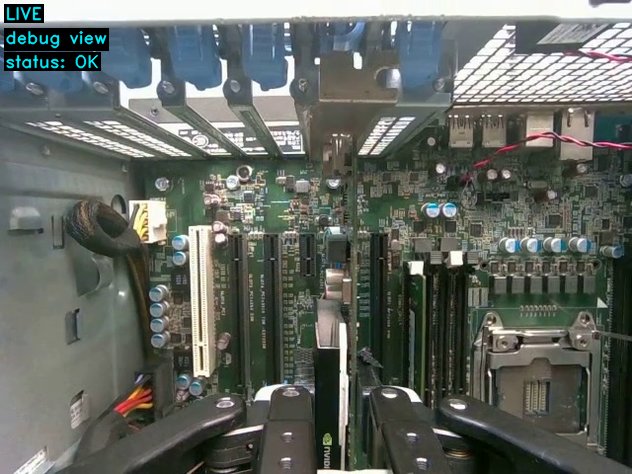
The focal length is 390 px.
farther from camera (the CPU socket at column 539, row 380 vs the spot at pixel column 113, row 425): the CPU socket at column 539, row 380
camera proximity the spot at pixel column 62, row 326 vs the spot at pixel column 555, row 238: the spot at pixel column 62, row 326
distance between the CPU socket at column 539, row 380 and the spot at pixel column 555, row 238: 8.5 centimetres
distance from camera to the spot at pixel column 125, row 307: 21.7 centimetres
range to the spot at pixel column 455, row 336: 22.8 centimetres
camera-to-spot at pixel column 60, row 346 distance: 16.5 centimetres
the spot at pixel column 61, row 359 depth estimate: 16.5 centimetres
